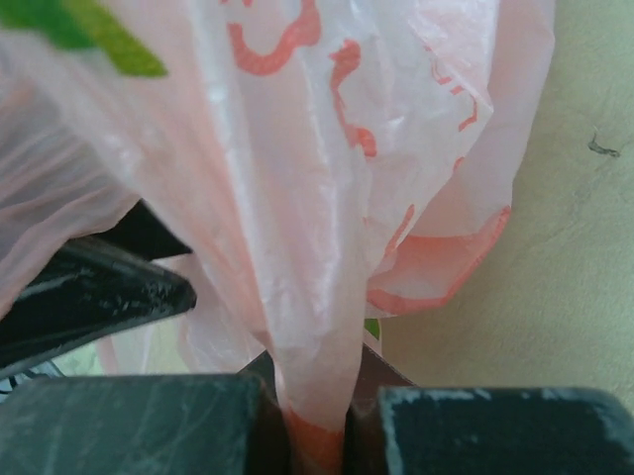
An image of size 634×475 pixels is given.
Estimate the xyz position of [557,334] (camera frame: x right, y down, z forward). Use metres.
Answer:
(0.094, 0.038, 0.164)

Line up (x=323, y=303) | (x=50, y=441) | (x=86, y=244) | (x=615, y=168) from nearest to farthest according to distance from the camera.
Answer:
1. (x=50, y=441)
2. (x=323, y=303)
3. (x=86, y=244)
4. (x=615, y=168)

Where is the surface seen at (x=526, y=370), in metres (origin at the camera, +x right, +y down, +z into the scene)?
(0.084, 0.053, 0.168)

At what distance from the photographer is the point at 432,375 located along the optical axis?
19.5cm

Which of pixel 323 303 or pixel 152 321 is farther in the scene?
pixel 152 321

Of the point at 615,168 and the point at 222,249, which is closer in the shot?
the point at 222,249

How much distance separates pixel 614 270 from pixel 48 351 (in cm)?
19.9

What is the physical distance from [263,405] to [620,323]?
16.2 centimetres

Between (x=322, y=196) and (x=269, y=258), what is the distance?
16 mm

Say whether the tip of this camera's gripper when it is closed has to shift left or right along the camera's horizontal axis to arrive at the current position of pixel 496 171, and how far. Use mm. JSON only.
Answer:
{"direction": "right", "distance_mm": 71}

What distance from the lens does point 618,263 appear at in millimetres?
156

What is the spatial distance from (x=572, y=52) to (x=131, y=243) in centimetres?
20.9

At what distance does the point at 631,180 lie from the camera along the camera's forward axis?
0.16 metres

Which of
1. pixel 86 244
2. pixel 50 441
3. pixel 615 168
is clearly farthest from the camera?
pixel 615 168

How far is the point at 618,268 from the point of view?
0.509ft

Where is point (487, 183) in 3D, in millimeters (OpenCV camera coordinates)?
(69, -22, 172)

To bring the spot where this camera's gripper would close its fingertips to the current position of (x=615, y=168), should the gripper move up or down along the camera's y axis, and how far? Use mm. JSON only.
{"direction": "up", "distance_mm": 55}

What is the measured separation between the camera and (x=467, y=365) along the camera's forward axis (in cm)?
18.5

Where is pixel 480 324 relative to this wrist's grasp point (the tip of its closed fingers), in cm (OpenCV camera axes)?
(6.9, 1.0, 3.7)

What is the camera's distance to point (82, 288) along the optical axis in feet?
0.45

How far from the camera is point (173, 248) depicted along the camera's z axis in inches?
7.22

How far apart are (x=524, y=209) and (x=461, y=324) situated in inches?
2.28

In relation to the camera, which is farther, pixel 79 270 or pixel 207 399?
pixel 79 270

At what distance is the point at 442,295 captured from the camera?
6.83 inches

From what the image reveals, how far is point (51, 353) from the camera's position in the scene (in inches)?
5.46

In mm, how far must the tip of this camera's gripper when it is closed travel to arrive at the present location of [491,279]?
85

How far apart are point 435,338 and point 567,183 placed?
0.09m
